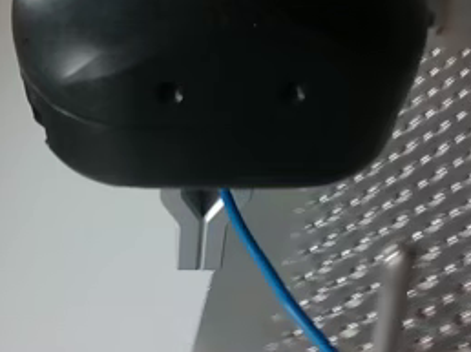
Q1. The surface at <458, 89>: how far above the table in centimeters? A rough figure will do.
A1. 0 centimeters.

